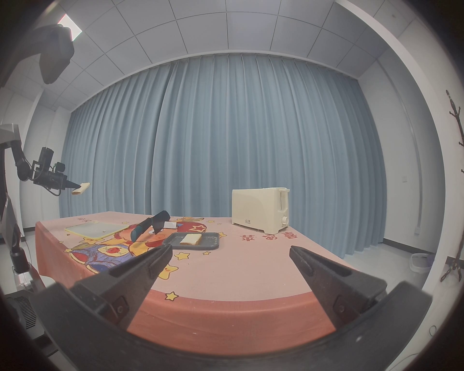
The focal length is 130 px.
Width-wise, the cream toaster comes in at 5.7 inches.
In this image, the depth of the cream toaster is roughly 16.8 inches.
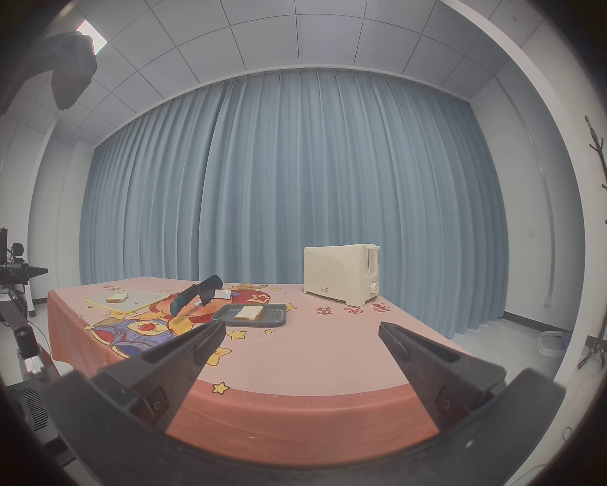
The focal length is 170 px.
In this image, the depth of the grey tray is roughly 14.1 inches.
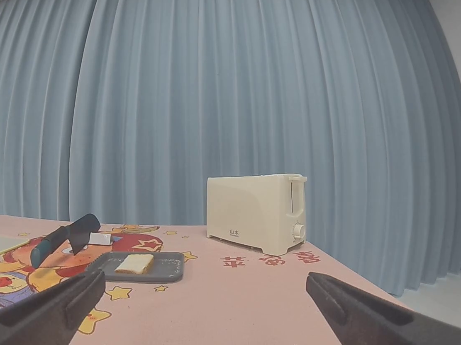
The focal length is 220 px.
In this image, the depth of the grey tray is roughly 13.5 inches.
